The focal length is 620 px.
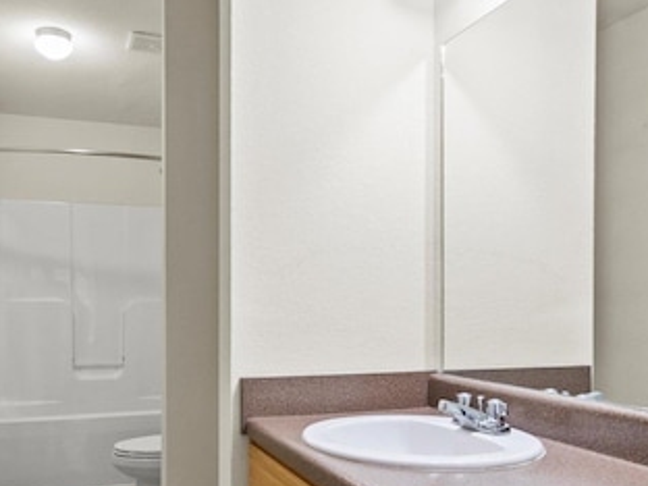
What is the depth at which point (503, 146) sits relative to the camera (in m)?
1.64

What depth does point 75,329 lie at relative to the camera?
157 inches

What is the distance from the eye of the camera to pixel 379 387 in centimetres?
164

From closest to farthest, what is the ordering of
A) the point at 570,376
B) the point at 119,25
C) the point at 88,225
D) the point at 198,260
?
the point at 570,376 < the point at 198,260 < the point at 119,25 < the point at 88,225

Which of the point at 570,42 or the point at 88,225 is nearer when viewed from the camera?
the point at 570,42

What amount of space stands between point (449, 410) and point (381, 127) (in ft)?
2.53

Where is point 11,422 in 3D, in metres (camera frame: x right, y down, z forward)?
(-1.79, 1.03, 3.29)

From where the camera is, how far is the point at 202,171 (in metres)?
2.50

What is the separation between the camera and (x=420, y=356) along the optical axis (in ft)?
5.63

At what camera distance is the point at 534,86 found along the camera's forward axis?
1565mm

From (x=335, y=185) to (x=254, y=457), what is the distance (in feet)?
2.39

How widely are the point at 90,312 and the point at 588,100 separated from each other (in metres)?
3.49

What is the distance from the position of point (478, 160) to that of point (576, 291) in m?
0.44

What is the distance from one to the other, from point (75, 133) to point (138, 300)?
1288mm

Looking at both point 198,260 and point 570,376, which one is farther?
point 198,260

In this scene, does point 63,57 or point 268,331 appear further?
point 63,57

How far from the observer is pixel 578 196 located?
4.69ft

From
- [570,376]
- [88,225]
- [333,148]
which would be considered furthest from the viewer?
[88,225]

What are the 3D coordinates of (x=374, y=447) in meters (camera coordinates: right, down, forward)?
(0.12, 0.48, 1.42)

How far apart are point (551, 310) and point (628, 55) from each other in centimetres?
55

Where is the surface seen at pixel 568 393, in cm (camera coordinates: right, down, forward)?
(52, 33, 136)

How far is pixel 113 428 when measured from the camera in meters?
3.48

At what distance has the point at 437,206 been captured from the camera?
5.78 feet
